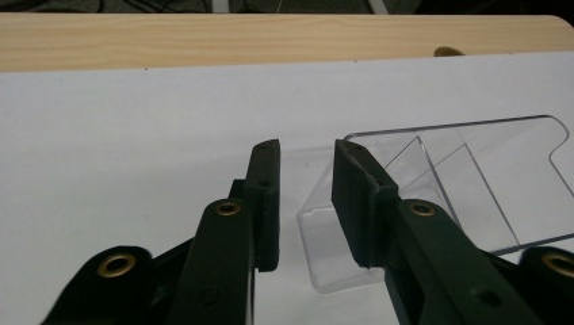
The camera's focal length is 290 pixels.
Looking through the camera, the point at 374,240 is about 3.3 in away.
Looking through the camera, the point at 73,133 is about 8.5 in away.
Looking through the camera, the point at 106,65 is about 10.8 in away.
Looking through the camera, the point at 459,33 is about 15.2 in away.
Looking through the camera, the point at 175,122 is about 9.3 in away.
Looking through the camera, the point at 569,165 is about 11.2 in away.
